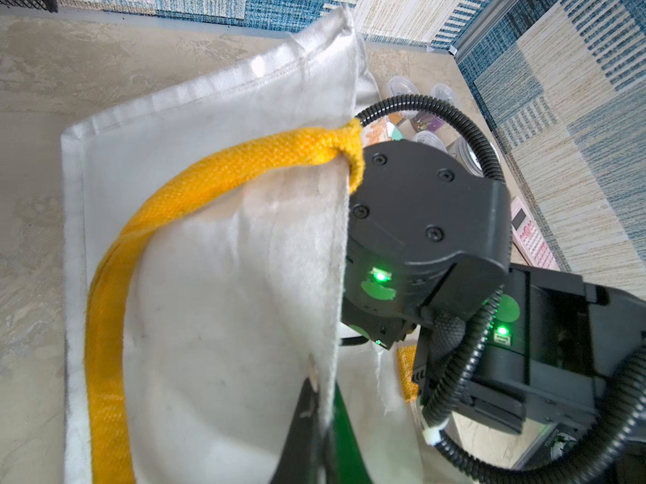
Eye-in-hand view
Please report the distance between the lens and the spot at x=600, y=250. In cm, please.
about 57.9 centimetres
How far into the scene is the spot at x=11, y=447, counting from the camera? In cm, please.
about 21.6 centimetres
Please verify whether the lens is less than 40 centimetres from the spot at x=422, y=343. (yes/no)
yes
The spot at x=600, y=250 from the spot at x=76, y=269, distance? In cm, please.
about 89.0 centimetres
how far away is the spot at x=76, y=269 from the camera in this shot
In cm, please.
about 25.7 centimetres
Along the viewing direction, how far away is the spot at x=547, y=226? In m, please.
about 0.656 metres
